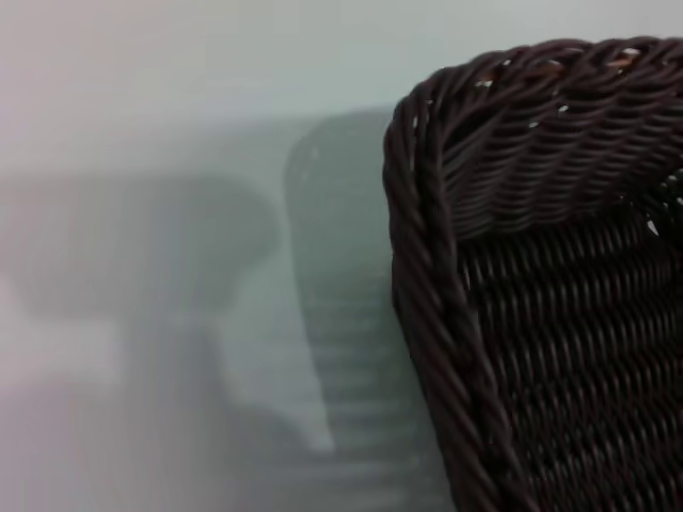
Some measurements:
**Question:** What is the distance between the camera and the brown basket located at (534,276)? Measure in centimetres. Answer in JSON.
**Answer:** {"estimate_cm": 30}

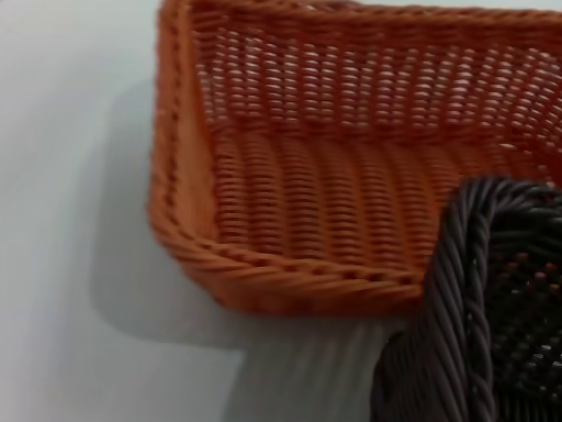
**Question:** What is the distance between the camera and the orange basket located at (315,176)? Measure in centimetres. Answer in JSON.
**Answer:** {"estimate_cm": 47}

